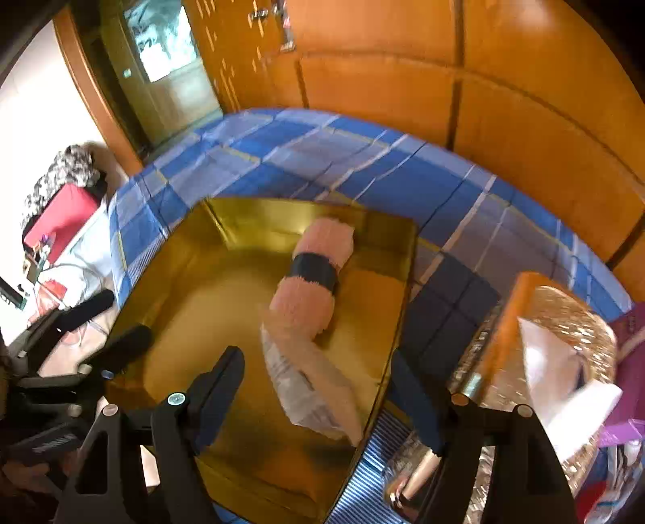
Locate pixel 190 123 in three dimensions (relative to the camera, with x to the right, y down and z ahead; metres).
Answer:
(-1.721, -2.141, 2.548)

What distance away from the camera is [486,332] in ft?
0.430

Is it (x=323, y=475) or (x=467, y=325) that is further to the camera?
(x=467, y=325)

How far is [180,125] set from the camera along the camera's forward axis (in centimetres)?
246.5

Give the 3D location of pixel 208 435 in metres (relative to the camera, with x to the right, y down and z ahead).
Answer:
(-0.036, 0.052, 0.066)

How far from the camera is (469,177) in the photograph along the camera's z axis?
303 millimetres

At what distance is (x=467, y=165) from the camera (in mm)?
318

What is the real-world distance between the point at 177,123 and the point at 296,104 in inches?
119.45

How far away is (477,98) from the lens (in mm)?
244

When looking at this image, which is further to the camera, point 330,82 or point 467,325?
point 330,82

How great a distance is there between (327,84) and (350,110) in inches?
3.36

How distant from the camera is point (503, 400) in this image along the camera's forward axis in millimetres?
83

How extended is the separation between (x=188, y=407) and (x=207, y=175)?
474 mm

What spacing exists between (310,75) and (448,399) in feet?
2.130

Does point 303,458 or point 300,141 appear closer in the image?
point 303,458

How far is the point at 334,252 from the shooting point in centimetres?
23.3

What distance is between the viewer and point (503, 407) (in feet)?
0.266
